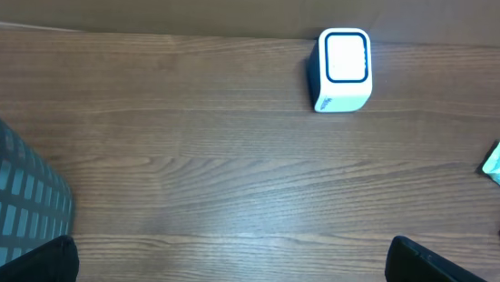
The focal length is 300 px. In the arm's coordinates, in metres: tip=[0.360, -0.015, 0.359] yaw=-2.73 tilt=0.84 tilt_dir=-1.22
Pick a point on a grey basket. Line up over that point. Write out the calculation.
Grey basket: at (4, 205)
Where the gripper would land: (207, 262)
Offset right in the image ~ -0.184 m
Offset up in the image ~ 0.042 m
Image right, in the arm's axes = (cos(yaw), sin(yaw)) = (cos(-2.73), sin(-2.73)) = (-0.916, -0.400)
Image up, in the arm's axes = (-sin(yaw), cos(yaw)) = (0.400, -0.916)
Move = offset right * image right + offset up * image up = -0.184 * (-0.916, -0.400) + 0.042 * (0.400, -0.916) = (0.185, 0.035) m
Goal = tip + move = (0.360, -0.015) + (0.185, 0.035) = (0.545, 0.020) m
Distance to move = sqrt(0.185**2 + 0.035**2) = 0.188 m
Lined up before the move (within 0.02 m)? 0.188 >= 0.02, so no
